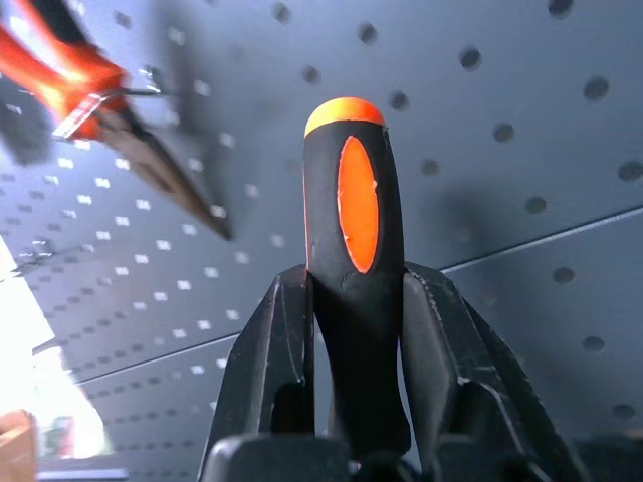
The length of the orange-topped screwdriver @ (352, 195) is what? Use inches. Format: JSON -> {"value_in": 3.2}
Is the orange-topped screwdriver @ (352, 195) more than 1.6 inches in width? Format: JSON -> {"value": false}
